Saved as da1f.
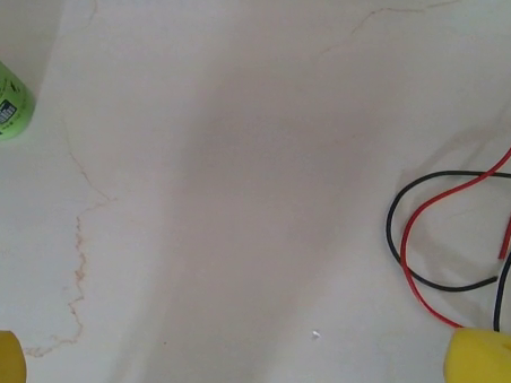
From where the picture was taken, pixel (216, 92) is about 33 cm away.
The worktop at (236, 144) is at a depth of 32 cm.
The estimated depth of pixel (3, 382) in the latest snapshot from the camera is 8 cm.
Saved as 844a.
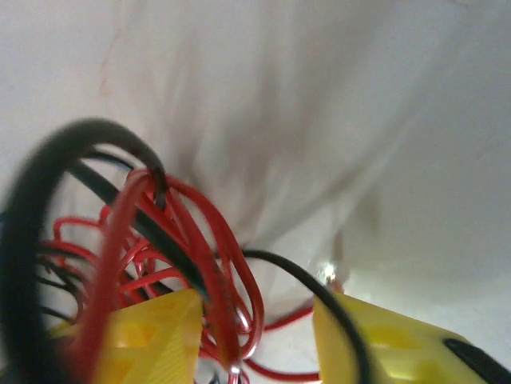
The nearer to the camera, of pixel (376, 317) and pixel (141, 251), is pixel (376, 317).
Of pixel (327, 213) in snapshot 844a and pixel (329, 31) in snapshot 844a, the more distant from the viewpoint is pixel (327, 213) in snapshot 844a.
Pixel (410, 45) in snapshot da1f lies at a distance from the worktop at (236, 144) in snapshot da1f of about 15 cm.
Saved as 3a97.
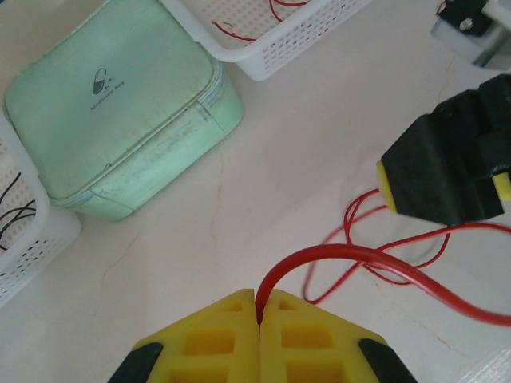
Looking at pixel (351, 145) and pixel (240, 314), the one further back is pixel (351, 145).
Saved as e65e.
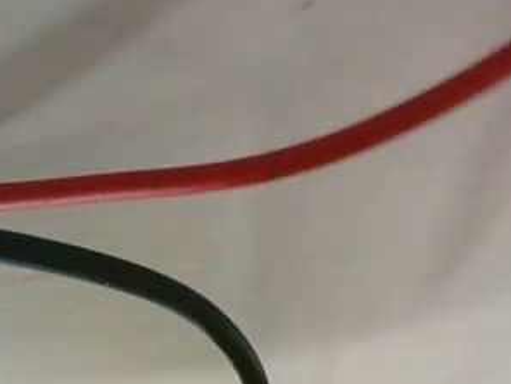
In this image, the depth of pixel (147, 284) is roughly 8 cm.
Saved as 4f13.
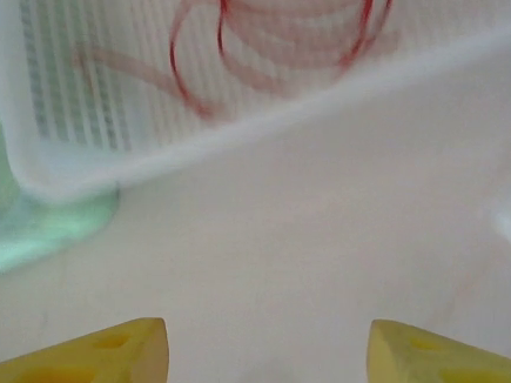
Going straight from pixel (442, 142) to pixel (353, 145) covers 6 cm.
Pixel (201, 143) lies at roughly 23 cm from the camera.
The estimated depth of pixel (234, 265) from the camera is 33 cm.
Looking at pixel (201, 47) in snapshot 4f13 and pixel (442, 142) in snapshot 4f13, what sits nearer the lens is pixel (442, 142) in snapshot 4f13.
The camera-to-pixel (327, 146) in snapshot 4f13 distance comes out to 32 cm.
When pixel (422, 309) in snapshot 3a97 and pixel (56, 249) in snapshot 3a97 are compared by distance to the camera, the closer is pixel (422, 309) in snapshot 3a97.
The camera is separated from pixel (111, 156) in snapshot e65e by 8 cm.
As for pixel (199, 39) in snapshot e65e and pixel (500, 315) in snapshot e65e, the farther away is pixel (500, 315) in snapshot e65e.
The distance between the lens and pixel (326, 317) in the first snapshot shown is 30 cm.
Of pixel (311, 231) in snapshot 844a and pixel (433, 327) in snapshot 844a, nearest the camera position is pixel (433, 327) in snapshot 844a.
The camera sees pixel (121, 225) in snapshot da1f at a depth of 31 cm.
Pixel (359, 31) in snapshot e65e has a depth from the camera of 8 cm.
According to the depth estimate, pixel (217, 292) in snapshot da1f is 30 cm from the camera.
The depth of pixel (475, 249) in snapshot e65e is 10 cm.
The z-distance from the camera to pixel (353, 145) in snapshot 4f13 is 31 cm.
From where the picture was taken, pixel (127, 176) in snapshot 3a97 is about 36 cm away.
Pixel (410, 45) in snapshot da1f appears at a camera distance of 35 cm.
